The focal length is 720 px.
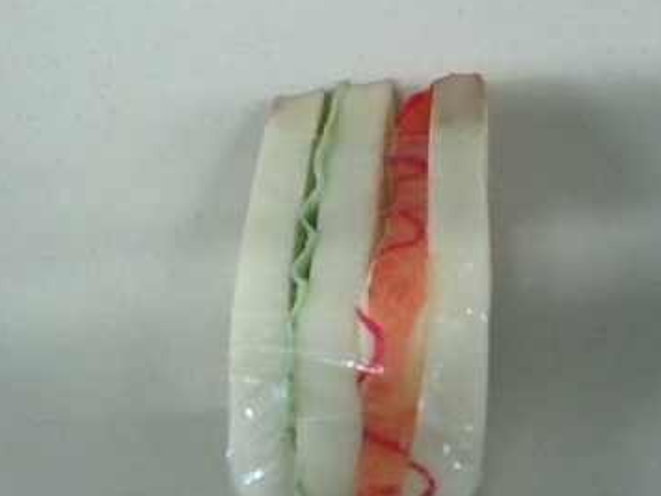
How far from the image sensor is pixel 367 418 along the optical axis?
0.393 feet

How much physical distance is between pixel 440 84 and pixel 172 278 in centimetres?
8.3

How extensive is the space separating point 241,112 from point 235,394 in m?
0.075

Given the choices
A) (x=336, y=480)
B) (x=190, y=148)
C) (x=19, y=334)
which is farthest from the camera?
(x=19, y=334)

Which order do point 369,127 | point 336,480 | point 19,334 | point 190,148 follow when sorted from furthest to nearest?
point 19,334
point 190,148
point 369,127
point 336,480

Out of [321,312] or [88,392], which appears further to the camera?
[88,392]

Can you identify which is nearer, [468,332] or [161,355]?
[468,332]

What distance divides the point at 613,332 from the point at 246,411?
0.336ft

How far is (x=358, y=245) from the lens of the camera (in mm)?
138

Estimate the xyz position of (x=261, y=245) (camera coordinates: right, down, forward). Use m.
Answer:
(-0.013, 0.000, 0.141)

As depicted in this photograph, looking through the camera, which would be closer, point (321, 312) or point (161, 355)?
point (321, 312)

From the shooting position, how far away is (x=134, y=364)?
19.9cm

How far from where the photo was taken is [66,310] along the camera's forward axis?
0.197 metres

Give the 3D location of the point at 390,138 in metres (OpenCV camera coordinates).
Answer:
(0.013, -0.023, 0.156)

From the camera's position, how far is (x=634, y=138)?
16.5cm

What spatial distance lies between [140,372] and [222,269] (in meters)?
0.038

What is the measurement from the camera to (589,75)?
162 millimetres

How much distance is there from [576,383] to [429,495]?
0.280 ft

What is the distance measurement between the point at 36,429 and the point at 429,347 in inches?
5.33

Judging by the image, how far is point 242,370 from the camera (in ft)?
0.417

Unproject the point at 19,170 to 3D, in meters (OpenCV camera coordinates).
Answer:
(-0.075, -0.019, 0.186)

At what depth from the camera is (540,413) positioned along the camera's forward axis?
0.187 m

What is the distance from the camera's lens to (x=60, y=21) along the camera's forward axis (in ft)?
0.569
